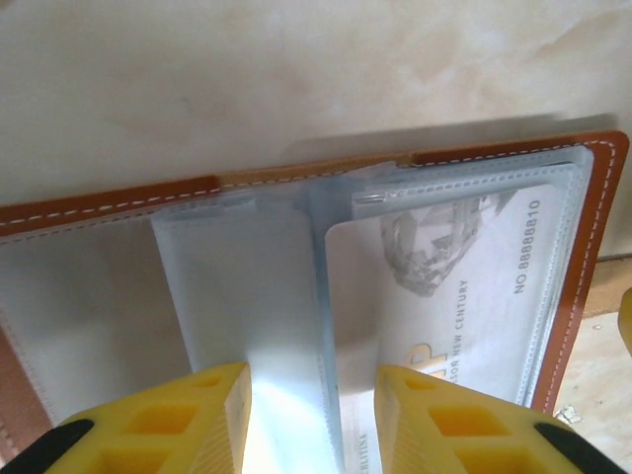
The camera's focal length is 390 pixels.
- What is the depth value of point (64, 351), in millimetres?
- Around 90 mm
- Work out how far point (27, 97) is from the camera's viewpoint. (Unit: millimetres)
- Around 68 mm
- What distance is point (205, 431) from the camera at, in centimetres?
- Around 6.1 cm
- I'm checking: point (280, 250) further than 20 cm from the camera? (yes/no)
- No
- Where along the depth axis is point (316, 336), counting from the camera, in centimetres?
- Around 9.3 cm
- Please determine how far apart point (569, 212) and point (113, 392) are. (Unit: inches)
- Around 4.9 in
